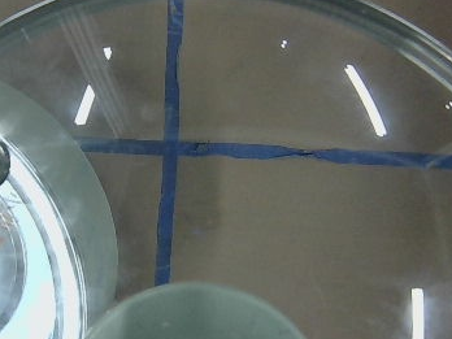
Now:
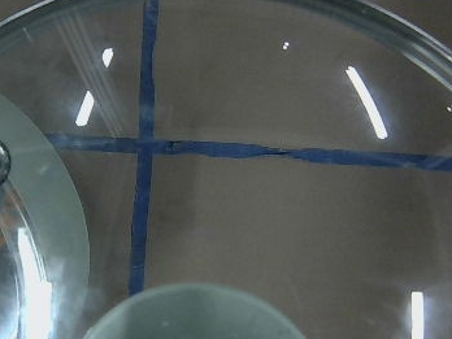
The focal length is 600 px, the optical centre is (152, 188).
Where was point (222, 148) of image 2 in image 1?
[246, 149]
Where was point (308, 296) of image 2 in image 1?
[332, 295]
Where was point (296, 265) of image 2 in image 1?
[320, 265]
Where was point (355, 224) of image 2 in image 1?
[378, 223]
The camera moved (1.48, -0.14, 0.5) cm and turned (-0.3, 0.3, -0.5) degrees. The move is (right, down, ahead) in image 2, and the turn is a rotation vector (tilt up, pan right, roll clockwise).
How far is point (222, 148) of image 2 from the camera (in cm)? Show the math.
Same point in image 1: (246, 149)
Lens distortion: small
With the camera's turn undone = (246, 149) rotated by (0.3, -0.3, 0.5) degrees = (243, 147)
Parallax in x = 243 - 222 = 21 px
Pixels from centre = 243 - 152 = 91 px
Depth = (focal length × move right - pixels from centre × move ahead) / parallax = (600 × 1.48 - 91 × 0.5) / 21 = (888 - 45.5) / 21 = 842.5 / 21 = 40.1 cm
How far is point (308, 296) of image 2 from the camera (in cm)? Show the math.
Same point in image 1: (332, 295)
Lens distortion: small
With the camera's turn undone = (332, 295) rotated by (0.3, -0.3, 0.5) degrees = (327, 293)
Parallax in x = 327 - 308 = 19 px
Pixels from centre = 327 - 152 = 175 px
Depth = (focal length × move right - pixels from centre × move ahead) / parallax = (600 × 1.48 - 175 × 0.5) / 19 = (888 - 87.5) / 19 = 800.5 / 19 = 42.1 cm
